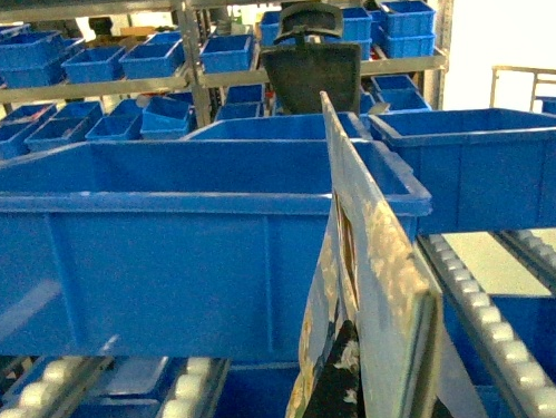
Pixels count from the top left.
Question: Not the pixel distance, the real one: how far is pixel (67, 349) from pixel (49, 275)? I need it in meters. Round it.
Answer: roughly 0.07 m

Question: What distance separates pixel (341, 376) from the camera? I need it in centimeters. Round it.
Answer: roughly 8 cm

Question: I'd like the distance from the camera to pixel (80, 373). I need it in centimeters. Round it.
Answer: roughly 47 cm

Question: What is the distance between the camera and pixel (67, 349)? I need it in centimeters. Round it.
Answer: roughly 41 cm

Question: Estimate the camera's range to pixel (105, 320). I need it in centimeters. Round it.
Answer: roughly 41 cm

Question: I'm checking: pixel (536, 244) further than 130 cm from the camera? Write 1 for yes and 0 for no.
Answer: 0

